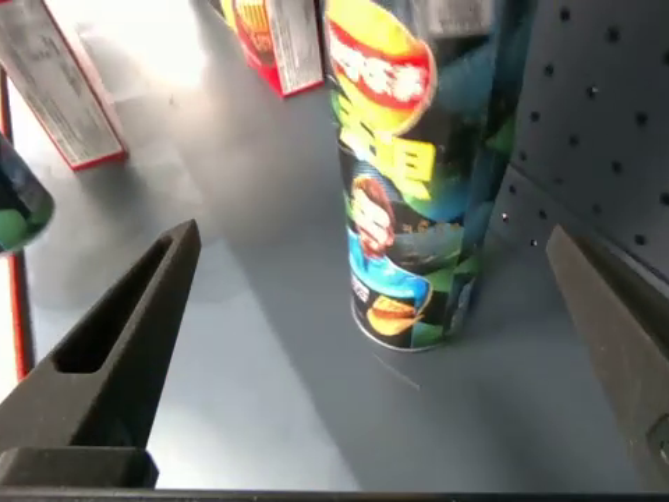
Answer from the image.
Which of these two is further from the camera: the spot at pixel (371, 45), the spot at pixel (382, 234)?
the spot at pixel (382, 234)
Which of these two is further from the camera: the spot at pixel (130, 135), the spot at pixel (425, 293)?
the spot at pixel (130, 135)
Which of these two is further from the camera: the spot at pixel (89, 285), the spot at pixel (475, 374)?
the spot at pixel (89, 285)
Give me the depth of the spot at pixel (468, 347).
about 24.0 centimetres
Distance from the spot at pixel (425, 293) to the spot at pixel (89, 285)?
about 21.8 centimetres
Measure how far the spot at pixel (475, 374) and the spot at pixel (382, 234) are from each other.
about 9.9 centimetres
distance from the spot at pixel (130, 135) to the spot at pixel (371, 45)?
about 33.3 centimetres
